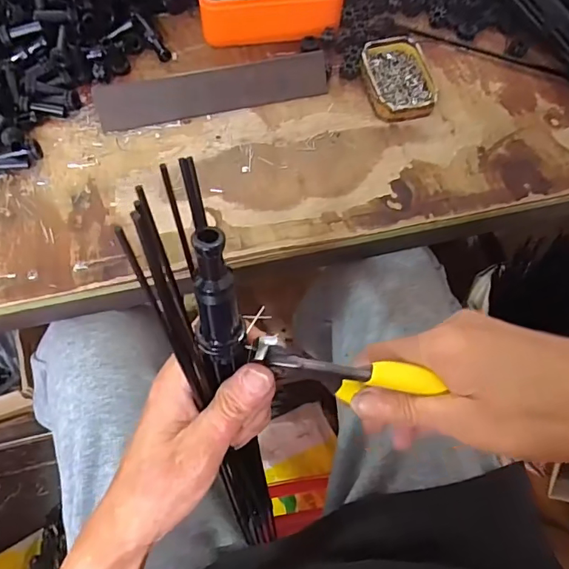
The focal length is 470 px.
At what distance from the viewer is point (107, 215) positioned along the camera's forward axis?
406mm

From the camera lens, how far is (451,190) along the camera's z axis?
0.42 metres

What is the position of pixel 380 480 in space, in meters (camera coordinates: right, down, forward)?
(0.089, 0.182, 0.439)

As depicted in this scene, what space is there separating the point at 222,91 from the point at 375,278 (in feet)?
0.75

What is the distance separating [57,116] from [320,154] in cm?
24.7

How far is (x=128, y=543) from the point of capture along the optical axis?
0.787 feet

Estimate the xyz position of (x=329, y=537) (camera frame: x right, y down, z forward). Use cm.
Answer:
(3.9, 22.1, 41.3)

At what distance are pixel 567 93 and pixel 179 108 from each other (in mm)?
380

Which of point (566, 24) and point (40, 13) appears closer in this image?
point (40, 13)

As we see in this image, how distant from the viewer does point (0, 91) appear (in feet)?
1.37

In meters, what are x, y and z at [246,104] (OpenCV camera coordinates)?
(-0.037, -0.174, 0.457)

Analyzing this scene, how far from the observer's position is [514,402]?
0.21 metres

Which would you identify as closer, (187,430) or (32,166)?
(187,430)

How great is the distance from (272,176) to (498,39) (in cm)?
28.7

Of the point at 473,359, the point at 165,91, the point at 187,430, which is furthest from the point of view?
the point at 165,91

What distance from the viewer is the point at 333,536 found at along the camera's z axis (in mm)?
415

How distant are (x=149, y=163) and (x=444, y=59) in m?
0.32

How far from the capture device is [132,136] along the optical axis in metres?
0.44

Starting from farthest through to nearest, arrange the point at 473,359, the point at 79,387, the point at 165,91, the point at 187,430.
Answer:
the point at 165,91 → the point at 79,387 → the point at 187,430 → the point at 473,359

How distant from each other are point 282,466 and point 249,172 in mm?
749

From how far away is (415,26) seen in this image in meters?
0.49

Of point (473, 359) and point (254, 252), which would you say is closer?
point (473, 359)

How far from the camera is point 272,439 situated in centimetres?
101.4
